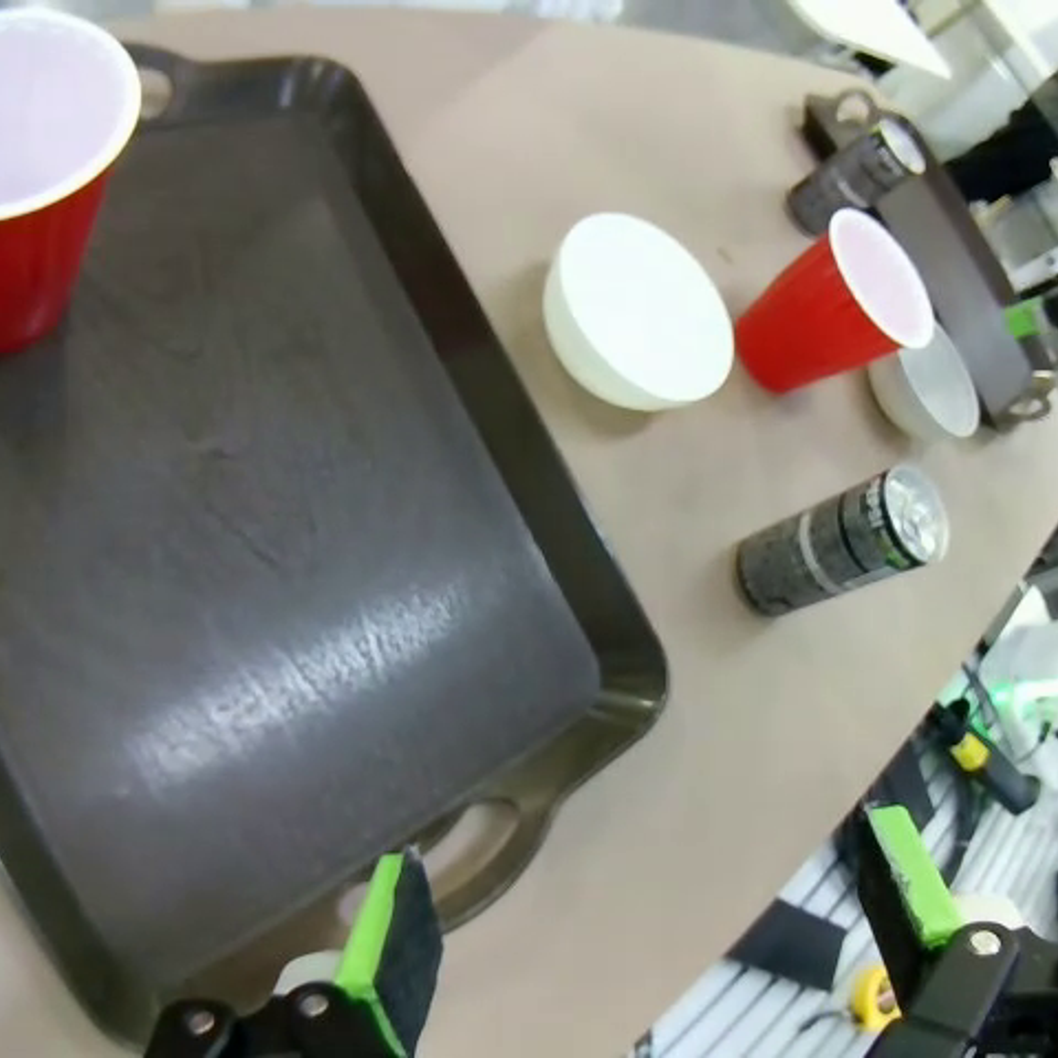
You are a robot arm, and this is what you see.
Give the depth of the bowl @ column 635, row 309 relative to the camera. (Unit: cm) ~39.9 cm.
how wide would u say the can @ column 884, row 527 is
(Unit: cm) ~4.8 cm.
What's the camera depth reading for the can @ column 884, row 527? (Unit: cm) ~36.6 cm.
